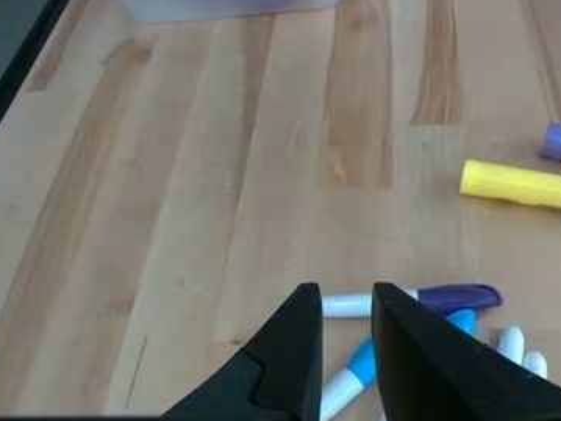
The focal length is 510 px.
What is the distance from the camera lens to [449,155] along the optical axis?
28.9 centimetres

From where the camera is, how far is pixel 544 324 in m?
0.225

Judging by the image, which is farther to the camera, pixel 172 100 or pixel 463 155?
pixel 172 100

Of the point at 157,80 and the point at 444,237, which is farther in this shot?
the point at 157,80

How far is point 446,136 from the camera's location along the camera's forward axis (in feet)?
0.976

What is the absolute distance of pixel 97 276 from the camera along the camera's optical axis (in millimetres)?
281

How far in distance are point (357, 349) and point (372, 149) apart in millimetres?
124

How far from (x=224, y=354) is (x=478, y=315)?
122 mm

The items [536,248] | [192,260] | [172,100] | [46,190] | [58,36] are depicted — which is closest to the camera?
[536,248]

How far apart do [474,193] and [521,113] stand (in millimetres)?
74

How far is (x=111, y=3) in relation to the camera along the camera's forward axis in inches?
17.14

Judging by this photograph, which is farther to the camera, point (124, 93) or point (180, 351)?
point (124, 93)

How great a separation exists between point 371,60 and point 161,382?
24.1 centimetres

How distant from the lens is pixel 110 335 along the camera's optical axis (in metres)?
0.259

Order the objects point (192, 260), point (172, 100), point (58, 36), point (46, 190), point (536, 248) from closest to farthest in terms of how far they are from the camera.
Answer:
point (536, 248), point (192, 260), point (46, 190), point (172, 100), point (58, 36)

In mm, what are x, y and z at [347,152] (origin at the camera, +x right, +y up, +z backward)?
(40, 34, -303)

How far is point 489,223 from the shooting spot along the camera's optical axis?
0.260 metres

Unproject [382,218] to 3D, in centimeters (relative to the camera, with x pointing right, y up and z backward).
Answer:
(5.5, -0.4, -27.3)

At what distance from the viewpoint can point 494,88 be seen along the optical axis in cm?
31.3

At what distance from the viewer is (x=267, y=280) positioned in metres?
0.262

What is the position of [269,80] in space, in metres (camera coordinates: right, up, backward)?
(-0.007, 0.088, -0.350)

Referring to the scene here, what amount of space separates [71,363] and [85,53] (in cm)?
24.8
